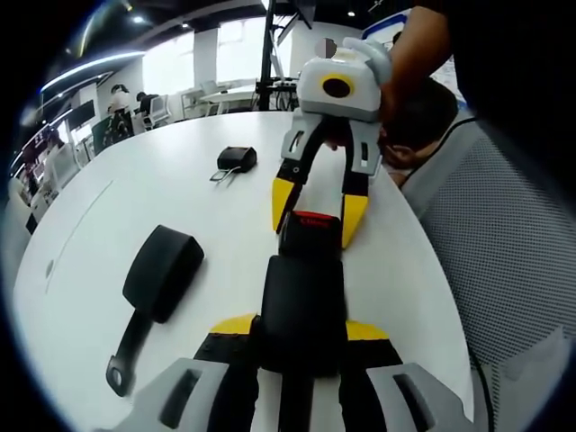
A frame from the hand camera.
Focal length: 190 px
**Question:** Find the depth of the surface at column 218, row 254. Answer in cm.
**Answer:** approx. 15.6 centimeters

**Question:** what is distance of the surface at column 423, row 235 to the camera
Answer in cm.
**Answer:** approx. 18.5 centimeters

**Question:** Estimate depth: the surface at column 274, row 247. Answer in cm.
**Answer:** approx. 16.5 centimeters

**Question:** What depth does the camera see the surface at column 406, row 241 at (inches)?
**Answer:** approx. 7.0 inches

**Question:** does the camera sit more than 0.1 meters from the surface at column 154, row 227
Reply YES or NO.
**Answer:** YES

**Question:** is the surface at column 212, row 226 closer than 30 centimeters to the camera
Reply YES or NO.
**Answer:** YES

